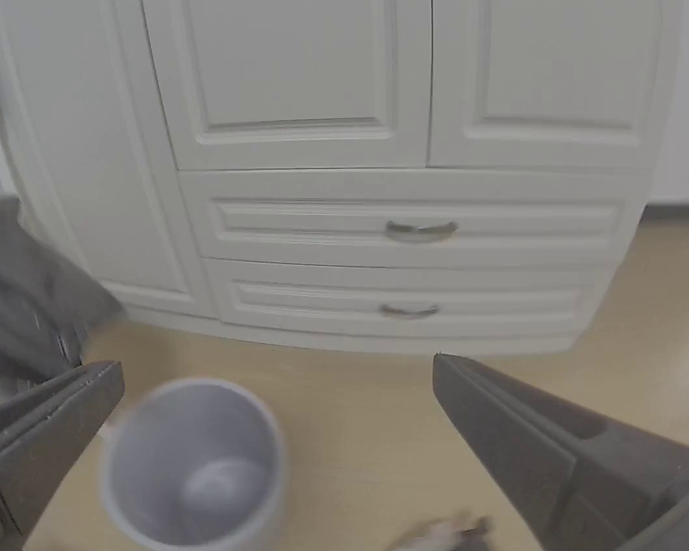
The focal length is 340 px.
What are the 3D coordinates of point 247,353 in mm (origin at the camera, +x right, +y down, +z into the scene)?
(-218, 187, 772)

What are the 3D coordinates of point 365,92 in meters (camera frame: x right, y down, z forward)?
(0.036, -0.238, 0.408)

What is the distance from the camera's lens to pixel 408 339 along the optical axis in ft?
2.393

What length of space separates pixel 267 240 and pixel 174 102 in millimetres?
279

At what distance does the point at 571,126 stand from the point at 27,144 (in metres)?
0.989

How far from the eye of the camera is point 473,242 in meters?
0.555

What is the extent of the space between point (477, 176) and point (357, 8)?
11.32 inches

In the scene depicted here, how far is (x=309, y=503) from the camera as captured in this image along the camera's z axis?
0.539 meters

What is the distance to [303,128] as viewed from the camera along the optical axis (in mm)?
444

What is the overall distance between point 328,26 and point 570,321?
71.5 cm

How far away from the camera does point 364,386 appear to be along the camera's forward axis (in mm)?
719

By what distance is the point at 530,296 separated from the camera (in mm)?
629

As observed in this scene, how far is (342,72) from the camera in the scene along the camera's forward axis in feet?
1.282

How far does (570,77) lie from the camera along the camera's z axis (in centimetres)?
37.8

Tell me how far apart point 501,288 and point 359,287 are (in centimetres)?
25.9

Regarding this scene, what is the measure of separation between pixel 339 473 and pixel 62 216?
77.5 cm

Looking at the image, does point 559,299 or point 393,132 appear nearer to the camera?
point 393,132

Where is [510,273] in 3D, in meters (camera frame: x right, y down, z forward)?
(0.294, 0.005, 0.595)

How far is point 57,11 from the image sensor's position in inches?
11.80

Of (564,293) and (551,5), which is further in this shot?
(564,293)

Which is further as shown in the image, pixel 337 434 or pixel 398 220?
pixel 337 434
